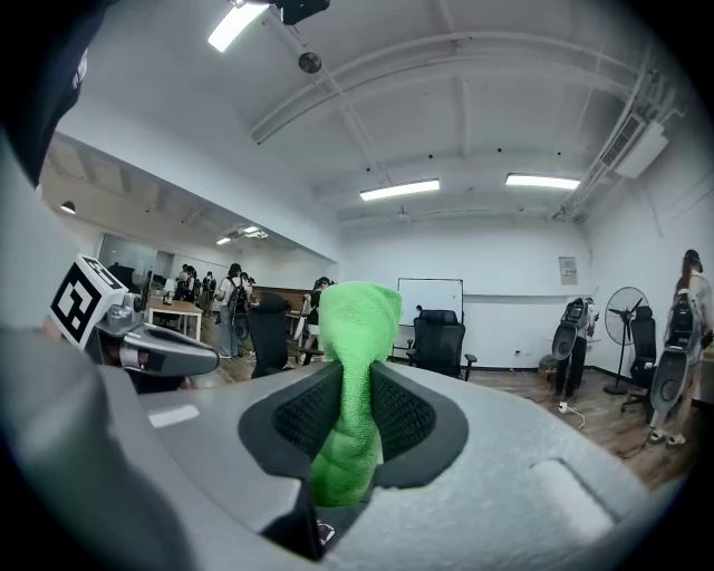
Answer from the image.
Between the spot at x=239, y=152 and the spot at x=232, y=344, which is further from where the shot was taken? the spot at x=232, y=344
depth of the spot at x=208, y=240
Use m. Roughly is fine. 4.6 meters
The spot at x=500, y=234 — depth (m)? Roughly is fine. 2.7 meters
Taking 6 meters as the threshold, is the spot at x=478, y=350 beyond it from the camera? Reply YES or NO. NO
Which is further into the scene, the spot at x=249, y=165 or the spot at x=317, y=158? the spot at x=317, y=158
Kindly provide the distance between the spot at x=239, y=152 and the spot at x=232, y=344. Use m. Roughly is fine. 3.0 meters
